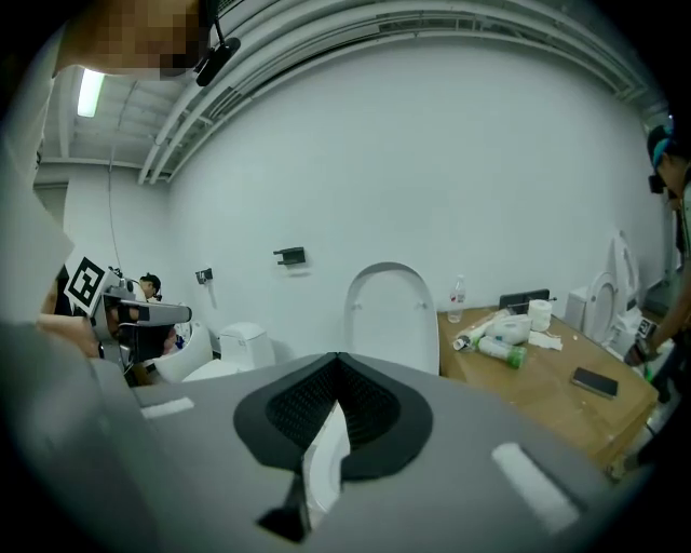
How far off is the point at x=398, y=194 from whoever took this picture?
a) 76 cm
b) 113 cm
c) 51 cm
d) 169 cm
a

Is the point at x=445, y=216 nearer to the point the photo was taken from than the point at x=232, y=207?
a) Yes
b) No
a

The point at x=335, y=273 is how far from the camera?
a) 41 cm
b) 62 cm
c) 94 cm
d) 144 cm
c

Camera distance of the point at x=367, y=328?
a) 65 cm
b) 39 cm
c) 109 cm
a

